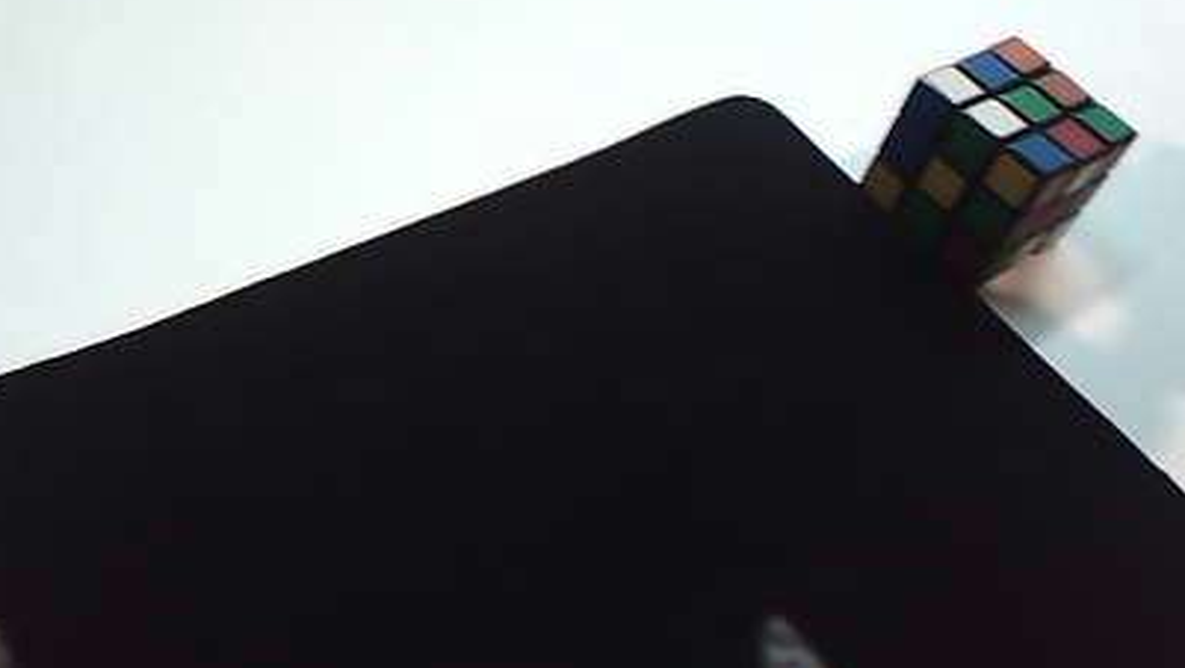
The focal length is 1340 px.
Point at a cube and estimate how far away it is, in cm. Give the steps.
Position in the image: (1000, 149)
Edges: (923, 247), (1056, 70)
Apparent span = √((1056 − 923)² + (247 − 70)²) = 221 px
Physical span ≈ 7.8 cm
Depth = focal length × physical span / apparent span = 1340 × 7.8 / 221 = 47.3 cm
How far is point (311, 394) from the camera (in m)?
0.389
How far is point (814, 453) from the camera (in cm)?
40.9
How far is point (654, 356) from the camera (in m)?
0.423
